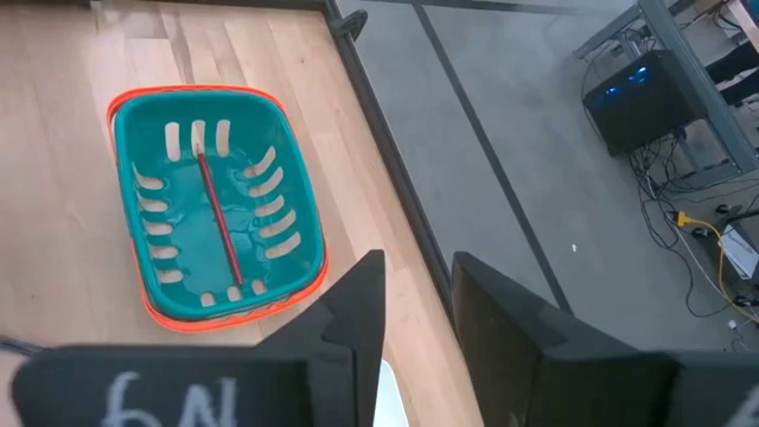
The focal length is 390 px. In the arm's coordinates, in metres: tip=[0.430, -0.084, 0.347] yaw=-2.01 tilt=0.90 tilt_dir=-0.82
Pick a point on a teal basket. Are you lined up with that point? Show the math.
Teal basket: at (228, 123)
Going straight down, the gripper lands at: (241, 366)
Gap right in the picture: about -0.061 m
Gap up in the picture: about 0.252 m
Picture right, in the arm's axes = (cos(yaw), sin(yaw)) = (cos(-2.01), sin(-2.01)) = (-0.425, -0.905)
Picture up, in the arm's axes = (-sin(yaw), cos(yaw)) = (0.905, -0.425)
Move = gap right * picture right + gap up * picture up = -0.061 * (-0.425, -0.905) + 0.252 * (0.905, -0.425) = (0.254, -0.052) m
Goal = tip + move = (0.430, -0.084) + (0.254, -0.052) = (0.684, -0.136) m
Distance to move = sqrt(0.254^2 + (-0.052)^2) = 0.259 m
Lined up (within 0.02 m)? 0.259 >= 0.02, so no
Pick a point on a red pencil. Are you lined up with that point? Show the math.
Red pencil: at (202, 155)
Going straight down, the gripper lands at: (241, 366)
Gap right in the picture: about -0.081 m
Gap up in the picture: about 0.227 m
Picture right, in the arm's axes = (cos(yaw), sin(yaw)) = (cos(-2.01), sin(-2.01)) = (-0.425, -0.905)
Picture up, in the arm's axes = (-sin(yaw), cos(yaw)) = (0.905, -0.425)
Move = gap right * picture right + gap up * picture up = -0.081 * (-0.425, -0.905) + 0.227 * (0.905, -0.425) = (0.240, -0.023) m
Goal = tip + move = (0.430, -0.084) + (0.240, -0.023) = (0.670, -0.107) m
Distance to move = sqrt(0.240^2 + (-0.023)^2) = 0.241 m
Lined up (within 0.02 m)? 0.241 >= 0.02, so no
